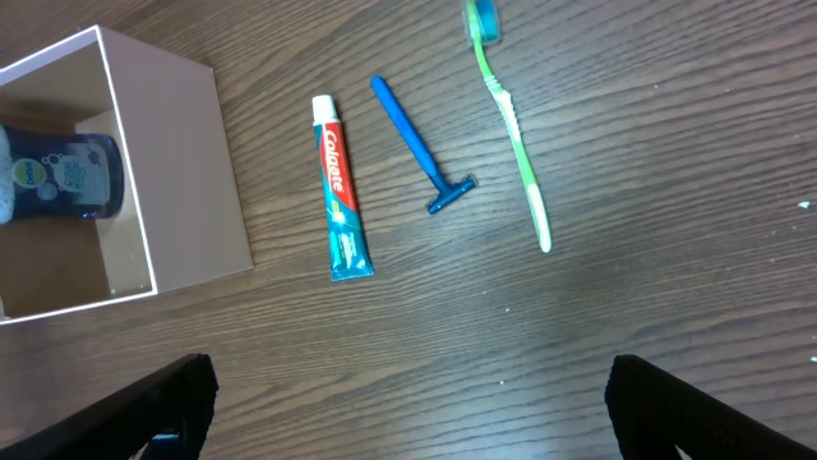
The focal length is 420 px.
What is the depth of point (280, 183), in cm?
36.2
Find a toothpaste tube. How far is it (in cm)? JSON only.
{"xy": [352, 266], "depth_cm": 33.2}
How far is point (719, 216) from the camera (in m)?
0.266
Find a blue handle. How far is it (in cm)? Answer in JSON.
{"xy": [384, 95], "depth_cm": 31.5}
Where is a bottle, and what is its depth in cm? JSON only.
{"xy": [60, 168], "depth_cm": 35.4}
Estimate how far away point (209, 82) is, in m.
0.368
